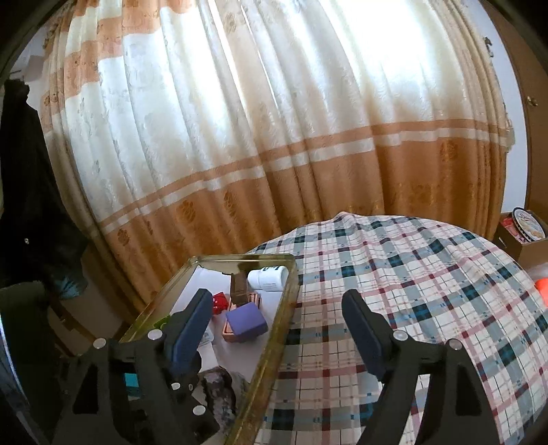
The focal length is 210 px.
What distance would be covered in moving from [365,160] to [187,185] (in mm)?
575

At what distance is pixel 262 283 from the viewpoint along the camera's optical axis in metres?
0.289

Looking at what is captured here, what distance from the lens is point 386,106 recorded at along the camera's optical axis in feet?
1.429

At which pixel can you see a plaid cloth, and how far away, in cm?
[411, 308], 21.0 cm

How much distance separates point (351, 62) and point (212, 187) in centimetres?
56.4

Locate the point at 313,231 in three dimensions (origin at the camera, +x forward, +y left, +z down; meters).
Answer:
(0.433, -0.077, -0.009)

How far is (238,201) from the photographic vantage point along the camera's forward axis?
657 mm

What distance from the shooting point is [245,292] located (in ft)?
0.906

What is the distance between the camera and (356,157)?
0.503 metres

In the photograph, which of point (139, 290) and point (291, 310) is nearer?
point (291, 310)

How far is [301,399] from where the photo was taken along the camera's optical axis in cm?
16.1

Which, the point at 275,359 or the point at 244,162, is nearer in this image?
the point at 275,359

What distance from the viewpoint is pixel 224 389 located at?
0.505 ft

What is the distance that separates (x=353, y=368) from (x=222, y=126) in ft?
2.172

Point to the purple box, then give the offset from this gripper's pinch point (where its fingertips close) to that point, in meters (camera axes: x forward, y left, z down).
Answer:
(247, 322), offset (0.092, 0.034, 0.061)

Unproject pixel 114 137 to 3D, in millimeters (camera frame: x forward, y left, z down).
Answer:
(552, 607, -368)

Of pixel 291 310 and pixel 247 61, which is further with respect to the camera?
pixel 247 61

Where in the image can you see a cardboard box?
[524, 236]

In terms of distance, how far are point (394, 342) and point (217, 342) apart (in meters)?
0.233

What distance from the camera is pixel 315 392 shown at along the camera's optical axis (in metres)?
0.164
